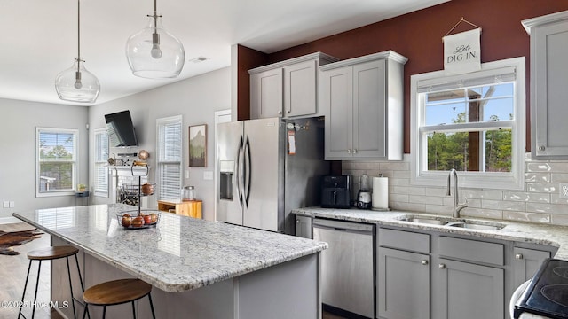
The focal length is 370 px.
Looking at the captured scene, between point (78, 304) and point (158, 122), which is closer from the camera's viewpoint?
point (78, 304)

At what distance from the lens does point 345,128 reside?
11.5 ft

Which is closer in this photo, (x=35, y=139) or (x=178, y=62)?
(x=178, y=62)

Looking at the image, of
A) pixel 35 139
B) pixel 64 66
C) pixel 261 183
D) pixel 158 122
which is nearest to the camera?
pixel 261 183

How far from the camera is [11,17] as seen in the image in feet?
11.5

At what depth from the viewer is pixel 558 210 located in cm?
263

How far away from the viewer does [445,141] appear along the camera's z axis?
331 cm

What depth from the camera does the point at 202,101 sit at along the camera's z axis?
18.9 feet

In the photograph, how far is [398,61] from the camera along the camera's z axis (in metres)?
3.33

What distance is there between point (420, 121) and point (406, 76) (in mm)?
442

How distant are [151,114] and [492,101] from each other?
18.8ft

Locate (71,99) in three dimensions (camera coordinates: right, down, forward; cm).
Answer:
(-159, -45, 276)

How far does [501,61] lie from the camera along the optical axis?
289cm

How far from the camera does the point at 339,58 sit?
155 inches

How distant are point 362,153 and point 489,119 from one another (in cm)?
107

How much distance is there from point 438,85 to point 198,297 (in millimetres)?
2641

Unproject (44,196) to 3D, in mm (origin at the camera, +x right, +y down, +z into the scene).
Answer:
(-5449, 839, 8398)

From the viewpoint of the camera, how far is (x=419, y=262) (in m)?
2.69

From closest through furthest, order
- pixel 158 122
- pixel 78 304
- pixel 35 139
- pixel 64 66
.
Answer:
pixel 78 304, pixel 64 66, pixel 158 122, pixel 35 139

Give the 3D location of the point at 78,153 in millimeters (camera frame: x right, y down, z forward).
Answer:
(-5011, -141, 8992)

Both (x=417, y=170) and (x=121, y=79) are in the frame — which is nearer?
(x=417, y=170)

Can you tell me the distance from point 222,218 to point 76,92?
1.92 m

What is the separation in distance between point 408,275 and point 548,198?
1.15 m
